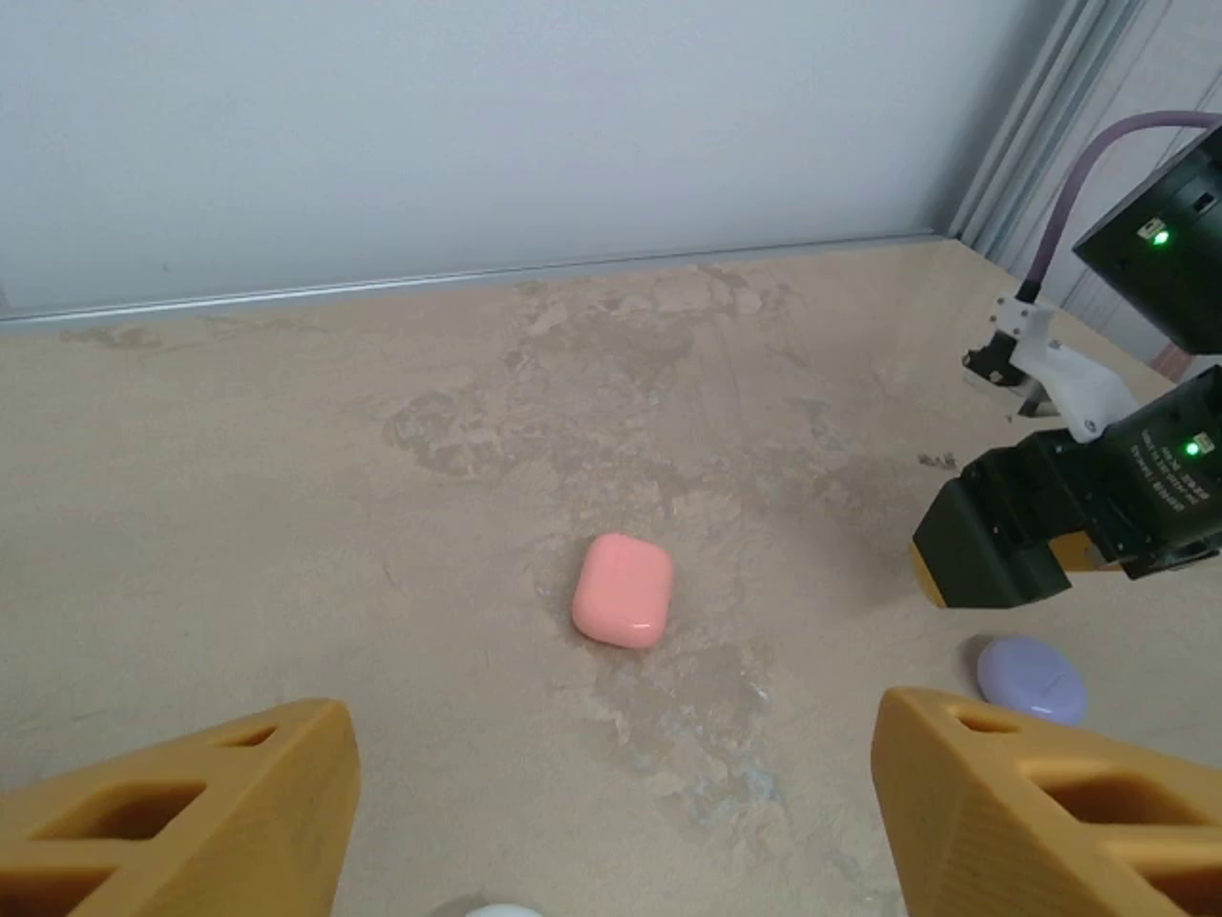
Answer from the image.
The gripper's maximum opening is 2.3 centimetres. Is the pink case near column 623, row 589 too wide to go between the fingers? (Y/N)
Y

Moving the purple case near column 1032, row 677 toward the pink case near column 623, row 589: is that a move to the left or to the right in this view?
Left

